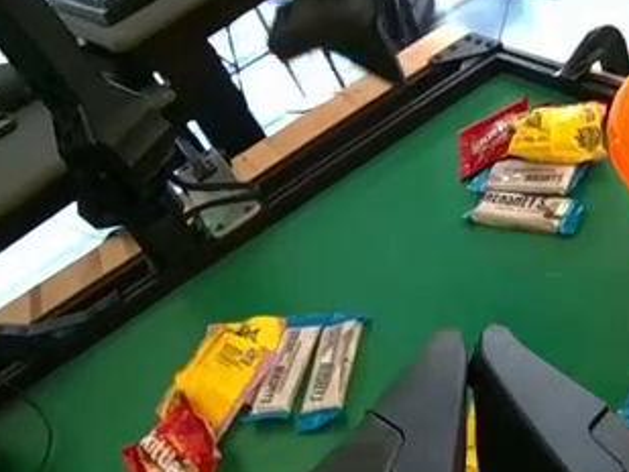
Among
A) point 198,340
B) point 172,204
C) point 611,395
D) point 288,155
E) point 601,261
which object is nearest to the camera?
point 611,395

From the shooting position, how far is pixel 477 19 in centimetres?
296.8

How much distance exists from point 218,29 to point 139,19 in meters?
0.10

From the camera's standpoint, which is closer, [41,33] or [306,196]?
[41,33]

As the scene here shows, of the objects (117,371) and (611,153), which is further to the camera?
(117,371)

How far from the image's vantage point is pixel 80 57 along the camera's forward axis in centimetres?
53.2

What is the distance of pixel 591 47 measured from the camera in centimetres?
55.1

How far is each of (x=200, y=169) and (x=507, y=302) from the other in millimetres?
419

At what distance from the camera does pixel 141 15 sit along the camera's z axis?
0.90 metres

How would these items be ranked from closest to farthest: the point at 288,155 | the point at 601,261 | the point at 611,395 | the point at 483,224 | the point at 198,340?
the point at 611,395 < the point at 601,261 < the point at 483,224 < the point at 198,340 < the point at 288,155

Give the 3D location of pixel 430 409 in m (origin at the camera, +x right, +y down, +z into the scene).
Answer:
(0.013, 0.019, 0.072)

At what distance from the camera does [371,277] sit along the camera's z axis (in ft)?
1.67

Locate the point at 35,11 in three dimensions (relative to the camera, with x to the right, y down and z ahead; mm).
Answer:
(-197, -161, 507)

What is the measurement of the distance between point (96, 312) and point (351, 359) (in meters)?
0.28

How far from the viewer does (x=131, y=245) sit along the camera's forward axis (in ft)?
2.35

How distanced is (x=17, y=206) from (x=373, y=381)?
60.3 centimetres

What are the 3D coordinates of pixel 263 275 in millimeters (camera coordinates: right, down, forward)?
(-41, 34, 582)

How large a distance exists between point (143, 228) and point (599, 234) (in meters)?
0.38

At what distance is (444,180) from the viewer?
1.840ft

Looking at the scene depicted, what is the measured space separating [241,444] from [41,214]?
0.55 m

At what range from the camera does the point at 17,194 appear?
863 mm

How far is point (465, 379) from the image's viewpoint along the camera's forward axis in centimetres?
8.0

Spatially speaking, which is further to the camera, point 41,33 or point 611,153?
point 41,33
